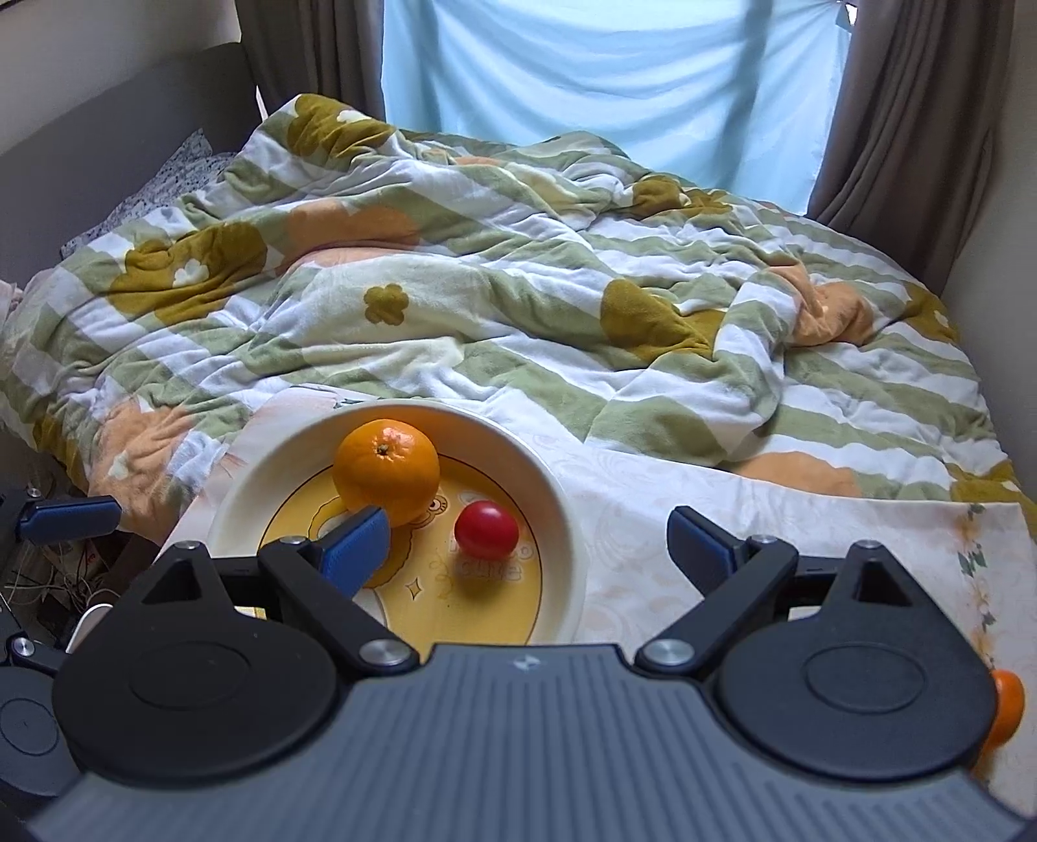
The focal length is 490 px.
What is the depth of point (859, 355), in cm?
65.3
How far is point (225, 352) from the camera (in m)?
0.618
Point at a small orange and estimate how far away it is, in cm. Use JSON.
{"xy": [387, 463], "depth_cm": 22.8}
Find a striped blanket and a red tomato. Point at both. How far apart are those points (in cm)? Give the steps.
Striped blanket: at (678, 320), depth ≈ 61.3 cm
Red tomato: at (484, 530), depth ≈ 23.0 cm
Offset across the image ≈ 28.0 cm
Depth offset = 61.3 − 23.0 = 38.3 cm
Total distance = √(offset across the image² + depth offset²) = √(28.0² + 38.3²) = 47.4 cm
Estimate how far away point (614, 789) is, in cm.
3.5
